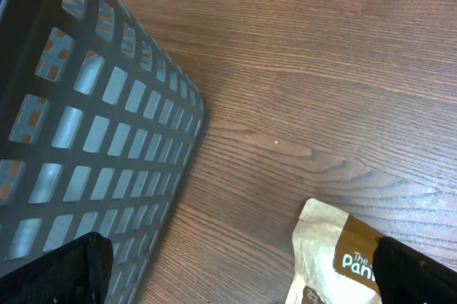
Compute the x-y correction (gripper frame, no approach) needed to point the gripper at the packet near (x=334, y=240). right by 0.09 meters; down by 0.12 meters
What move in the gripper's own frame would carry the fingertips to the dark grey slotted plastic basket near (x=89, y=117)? left by 0.10 meters; up by 0.01 meters; forward by 0.10 meters
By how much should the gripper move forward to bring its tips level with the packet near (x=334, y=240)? 0.13 meters
